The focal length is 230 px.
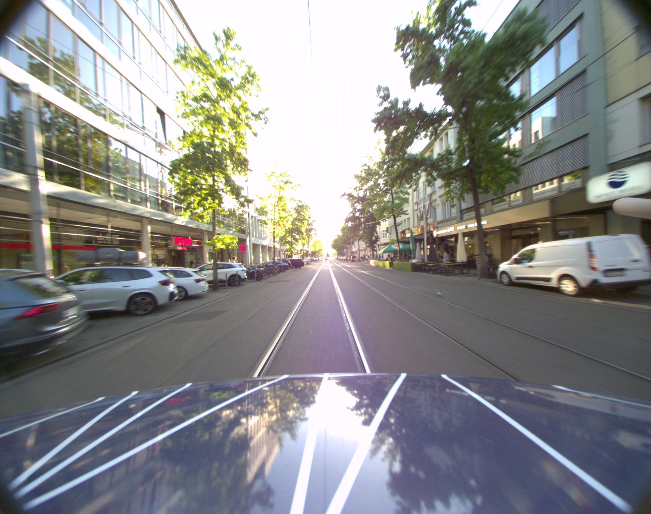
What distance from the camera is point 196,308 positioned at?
8977mm

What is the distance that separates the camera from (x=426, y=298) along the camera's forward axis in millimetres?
8380

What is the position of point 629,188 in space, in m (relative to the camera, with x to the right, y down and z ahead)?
(10.26, -2.40, 7.75)

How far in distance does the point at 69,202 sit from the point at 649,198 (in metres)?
20.4

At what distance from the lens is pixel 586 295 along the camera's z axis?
7.67m

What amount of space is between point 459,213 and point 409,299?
56.4 feet

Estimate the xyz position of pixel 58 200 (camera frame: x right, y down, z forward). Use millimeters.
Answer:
(-9892, -2179, 8431)

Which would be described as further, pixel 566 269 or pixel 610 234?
pixel 610 234

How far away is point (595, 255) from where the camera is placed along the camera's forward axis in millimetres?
6621

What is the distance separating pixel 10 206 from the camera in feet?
27.0

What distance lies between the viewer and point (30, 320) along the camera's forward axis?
3.57 metres

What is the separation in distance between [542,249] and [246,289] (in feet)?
46.6

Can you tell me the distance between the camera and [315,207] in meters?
42.0

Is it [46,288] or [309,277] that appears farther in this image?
[309,277]

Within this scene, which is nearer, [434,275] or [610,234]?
[610,234]

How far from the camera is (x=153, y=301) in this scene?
24.4 ft

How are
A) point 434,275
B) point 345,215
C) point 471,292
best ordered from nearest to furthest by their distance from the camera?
point 471,292 → point 434,275 → point 345,215

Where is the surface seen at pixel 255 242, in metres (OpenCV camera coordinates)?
(-9.68, -2.30, 31.17)

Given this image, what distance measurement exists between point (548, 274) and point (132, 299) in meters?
13.9

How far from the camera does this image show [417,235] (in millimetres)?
26565

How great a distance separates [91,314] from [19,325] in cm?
378

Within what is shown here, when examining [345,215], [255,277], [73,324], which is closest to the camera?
[73,324]

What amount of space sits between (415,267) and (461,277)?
20.8 ft
